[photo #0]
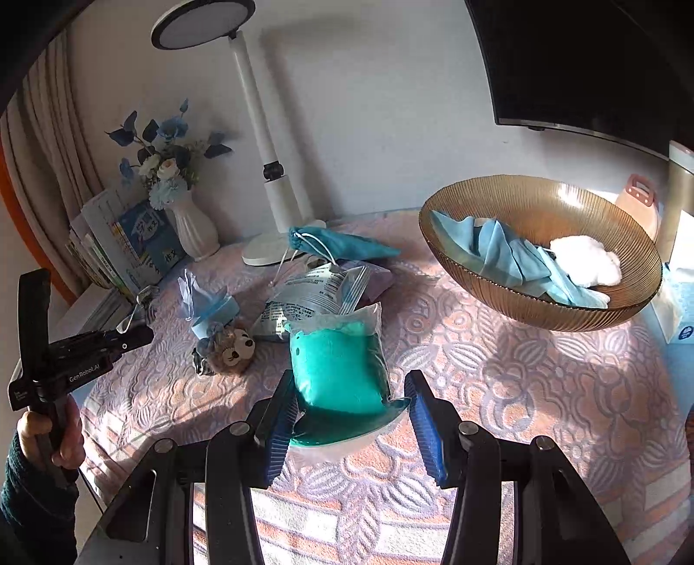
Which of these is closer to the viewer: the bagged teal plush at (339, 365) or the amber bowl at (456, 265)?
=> bagged teal plush
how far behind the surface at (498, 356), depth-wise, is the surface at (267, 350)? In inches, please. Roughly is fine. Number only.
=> 3
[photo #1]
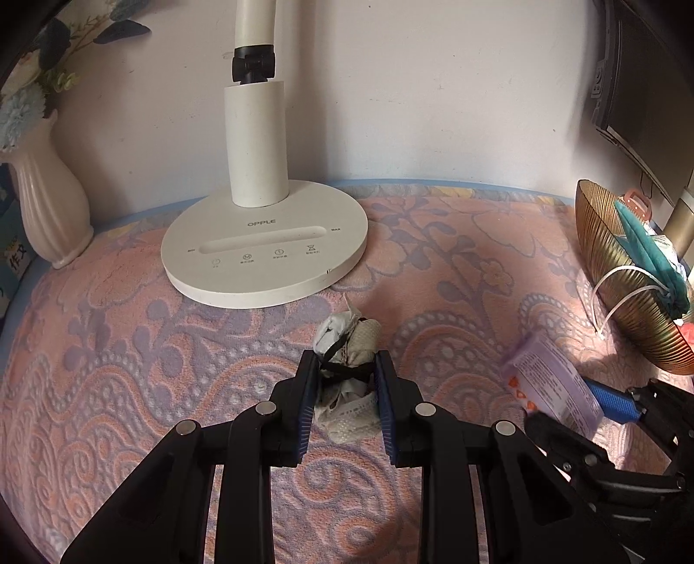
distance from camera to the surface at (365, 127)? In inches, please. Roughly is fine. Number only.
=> 10
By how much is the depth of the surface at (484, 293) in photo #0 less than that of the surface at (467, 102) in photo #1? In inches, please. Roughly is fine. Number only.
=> 2
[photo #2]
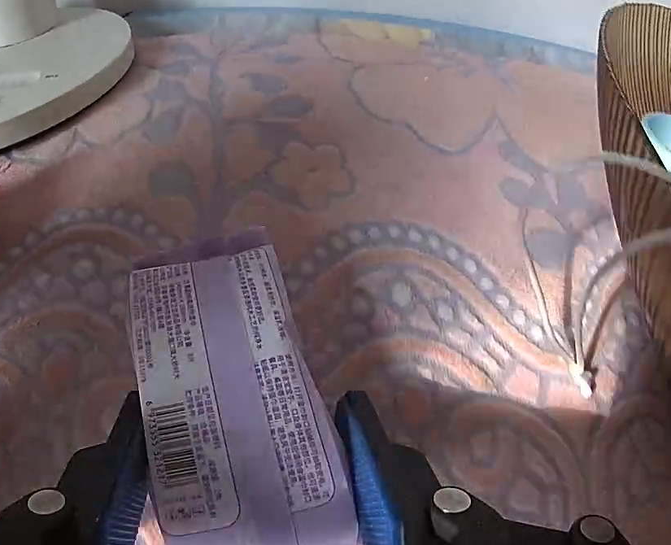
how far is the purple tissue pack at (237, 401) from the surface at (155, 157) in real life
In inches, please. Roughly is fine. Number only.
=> 5
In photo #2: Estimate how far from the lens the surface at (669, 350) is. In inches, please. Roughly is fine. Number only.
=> 4
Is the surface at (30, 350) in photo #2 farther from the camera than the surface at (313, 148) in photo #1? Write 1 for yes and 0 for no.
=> 0
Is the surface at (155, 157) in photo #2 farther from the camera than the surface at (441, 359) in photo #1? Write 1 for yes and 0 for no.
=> 1
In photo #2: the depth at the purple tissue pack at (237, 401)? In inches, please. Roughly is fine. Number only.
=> 4
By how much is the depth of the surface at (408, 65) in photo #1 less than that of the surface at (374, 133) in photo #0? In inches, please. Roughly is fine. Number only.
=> 8
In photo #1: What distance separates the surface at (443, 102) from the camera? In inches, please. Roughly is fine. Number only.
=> 9
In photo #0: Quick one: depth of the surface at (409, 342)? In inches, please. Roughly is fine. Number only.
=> 9
